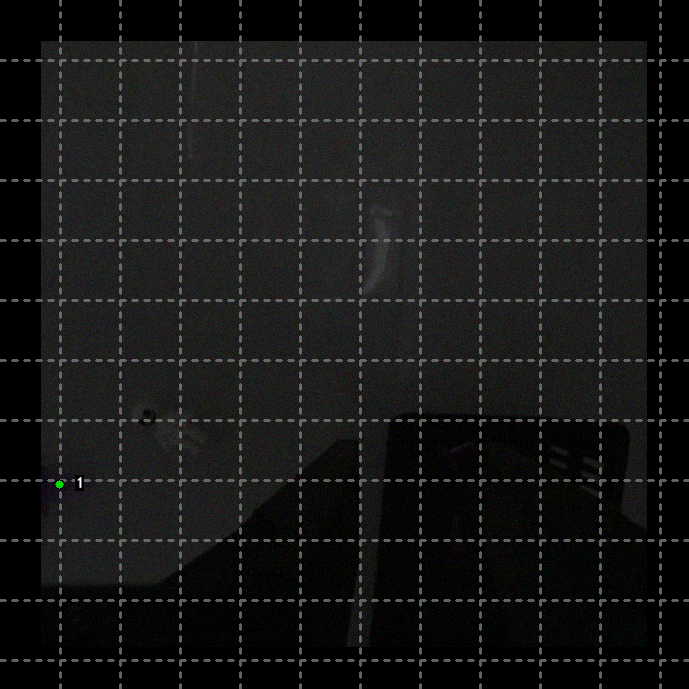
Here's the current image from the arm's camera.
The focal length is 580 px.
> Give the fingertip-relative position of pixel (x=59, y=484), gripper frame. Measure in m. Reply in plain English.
0.153m left, 0.086m down and 0.131m forward.
